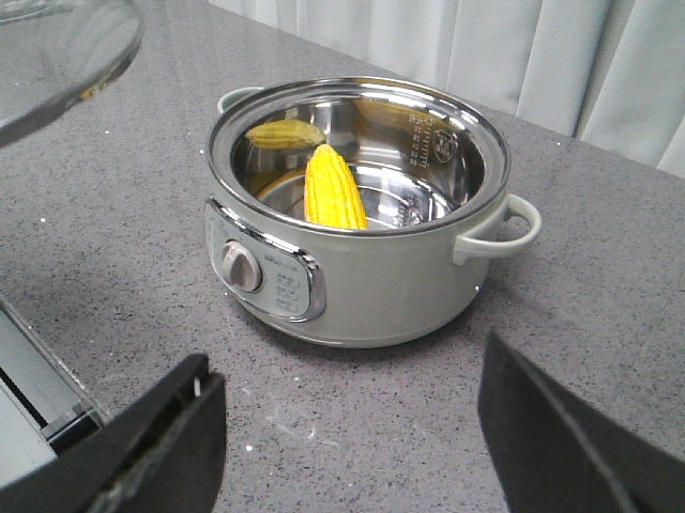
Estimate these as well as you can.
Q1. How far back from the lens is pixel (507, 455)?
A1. 10.1 centimetres

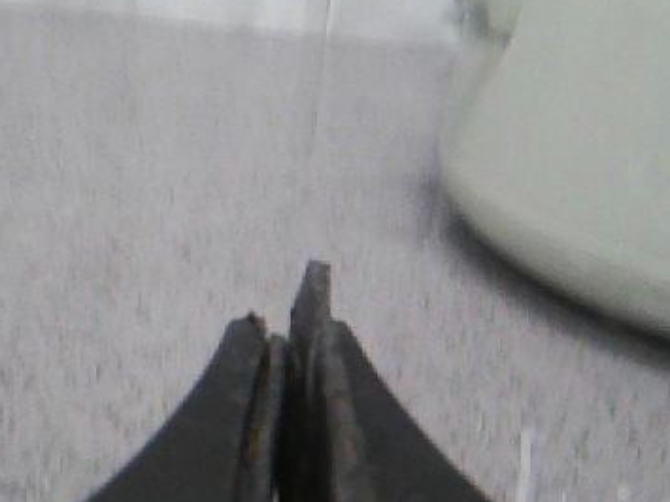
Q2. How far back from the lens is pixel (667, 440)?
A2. 28.9 centimetres

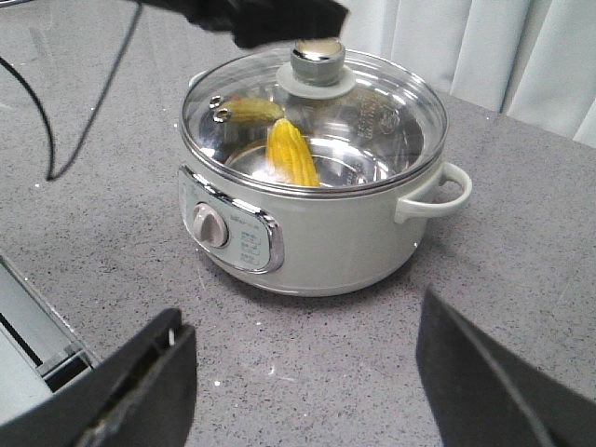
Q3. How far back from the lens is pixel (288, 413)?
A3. 35.1 centimetres

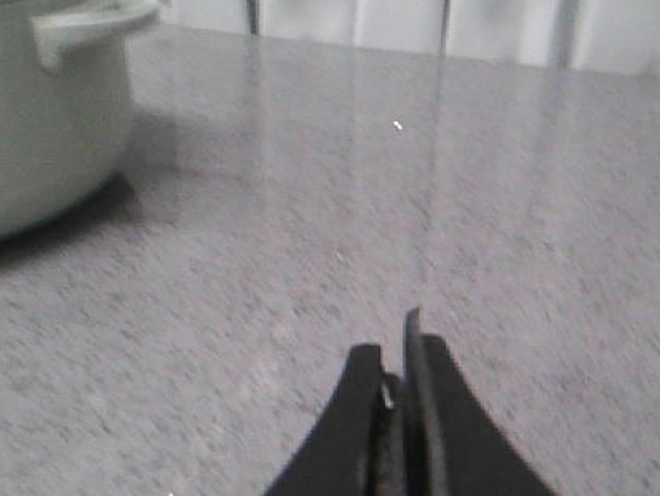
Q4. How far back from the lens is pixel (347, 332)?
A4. 37.1 centimetres

